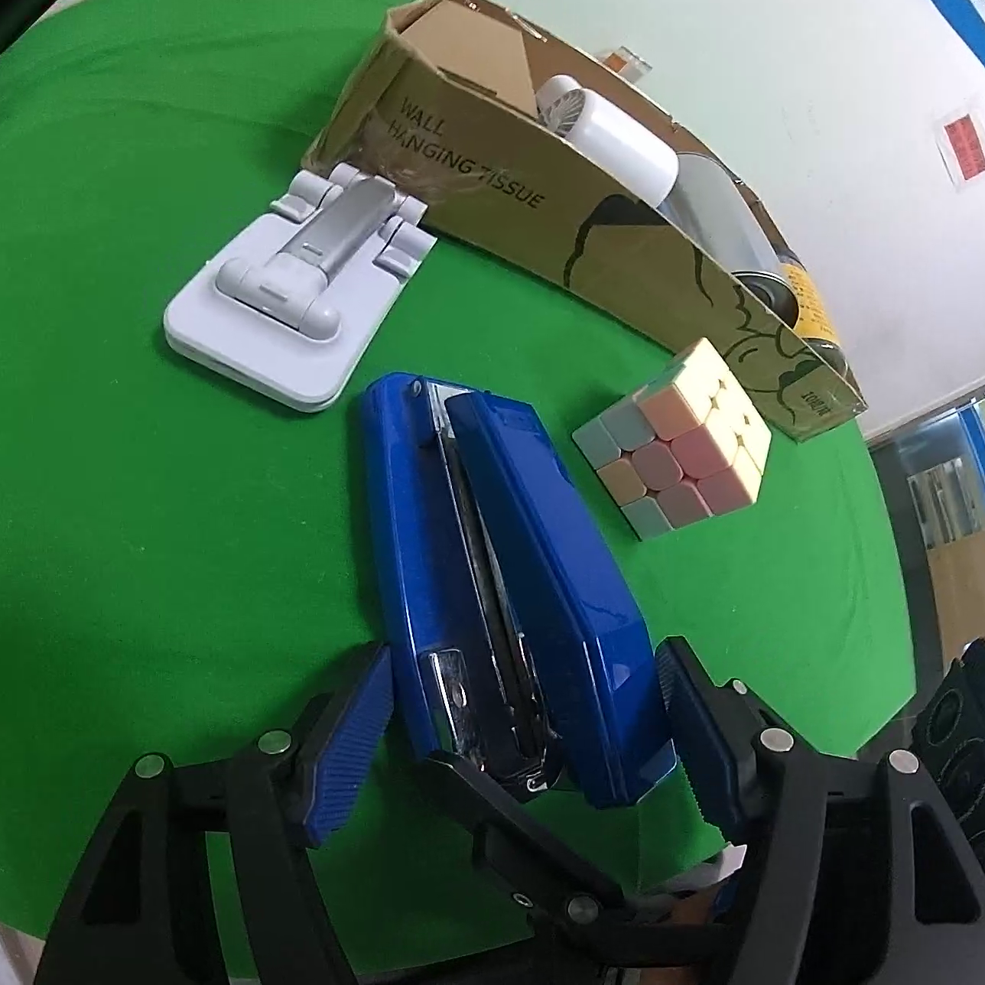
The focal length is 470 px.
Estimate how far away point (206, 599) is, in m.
0.11
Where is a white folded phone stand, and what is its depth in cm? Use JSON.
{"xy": [290, 296], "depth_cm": 13.0}
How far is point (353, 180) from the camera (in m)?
0.16
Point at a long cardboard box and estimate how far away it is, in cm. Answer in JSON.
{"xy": [526, 196], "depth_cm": 18.1}
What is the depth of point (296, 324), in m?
0.14
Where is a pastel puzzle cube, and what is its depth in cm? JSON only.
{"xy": [679, 466], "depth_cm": 18.6}
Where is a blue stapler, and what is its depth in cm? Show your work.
Pixel: (512, 542)
Edges: (383, 616), (615, 566)
Apparent size = sqrt((615 - 383)**2 + (616 - 566)**2) = 237 px
Physical size ~ 6.7 cm
Depth = focal length * physical size / apparent size = 470 * 6.7 / 237 = 13.3 cm
